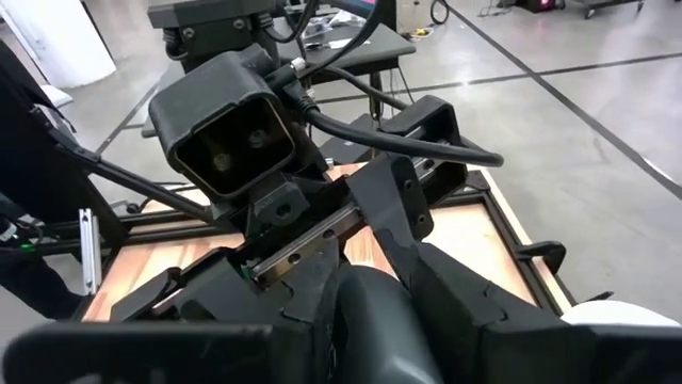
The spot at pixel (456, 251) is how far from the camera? 23.6 inches.
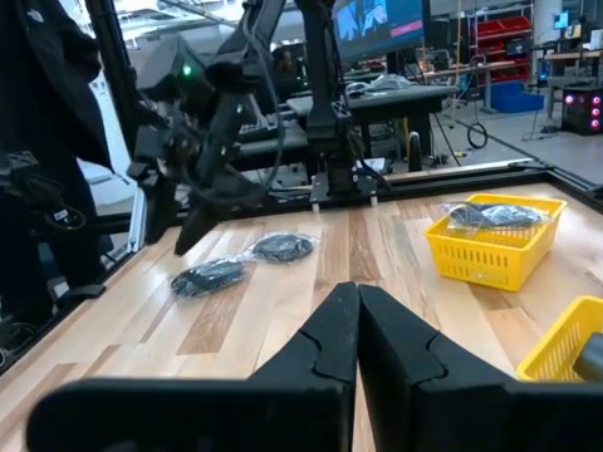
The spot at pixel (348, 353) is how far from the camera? 2.6 inches.
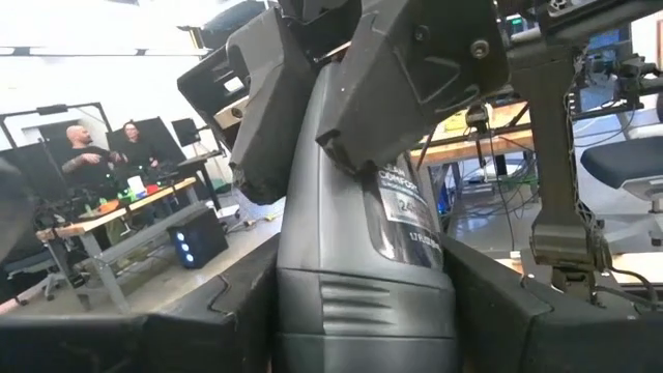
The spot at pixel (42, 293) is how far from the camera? 141.8 inches.
